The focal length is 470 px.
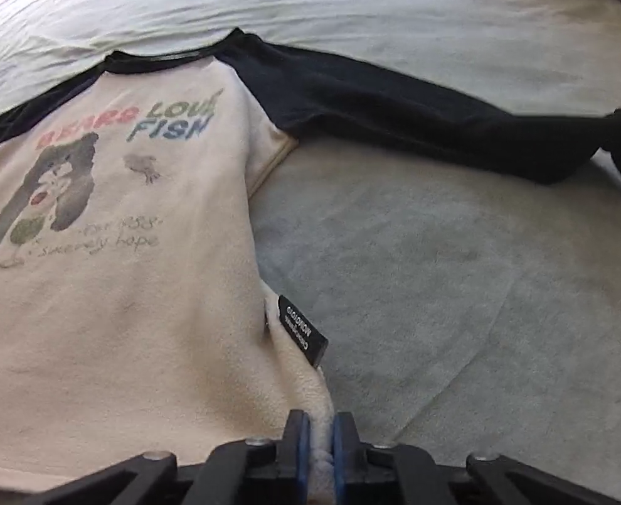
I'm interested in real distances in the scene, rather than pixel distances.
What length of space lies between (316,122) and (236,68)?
0.155 meters

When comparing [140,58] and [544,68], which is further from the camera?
[140,58]

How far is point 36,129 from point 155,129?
16.8 cm

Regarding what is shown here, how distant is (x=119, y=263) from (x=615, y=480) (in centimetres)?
28.5

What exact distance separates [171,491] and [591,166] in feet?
1.085

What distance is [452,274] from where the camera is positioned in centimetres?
24.1

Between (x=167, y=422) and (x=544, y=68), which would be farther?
(x=544, y=68)

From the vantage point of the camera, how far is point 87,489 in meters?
0.070

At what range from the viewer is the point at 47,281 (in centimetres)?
23.9

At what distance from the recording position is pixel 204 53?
0.451 m

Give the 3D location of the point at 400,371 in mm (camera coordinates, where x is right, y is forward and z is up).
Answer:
(42, 208, -54)

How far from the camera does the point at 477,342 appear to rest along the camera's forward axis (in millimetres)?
213

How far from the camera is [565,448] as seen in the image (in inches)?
6.73

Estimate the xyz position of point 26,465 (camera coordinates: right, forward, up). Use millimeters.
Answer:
(-128, 164, -90)

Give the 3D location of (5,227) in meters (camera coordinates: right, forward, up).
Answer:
(-0.216, 0.281, 0.024)

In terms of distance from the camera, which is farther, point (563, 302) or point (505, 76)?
point (505, 76)

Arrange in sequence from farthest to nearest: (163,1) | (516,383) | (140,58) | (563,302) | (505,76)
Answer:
(163,1)
(140,58)
(505,76)
(563,302)
(516,383)

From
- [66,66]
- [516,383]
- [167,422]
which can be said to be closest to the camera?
[167,422]

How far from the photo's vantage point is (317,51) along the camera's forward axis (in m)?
0.437

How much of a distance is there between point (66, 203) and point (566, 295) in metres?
0.338

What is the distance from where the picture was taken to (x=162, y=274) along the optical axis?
0.814 feet

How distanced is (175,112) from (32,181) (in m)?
0.137

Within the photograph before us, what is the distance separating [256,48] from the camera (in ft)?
1.453
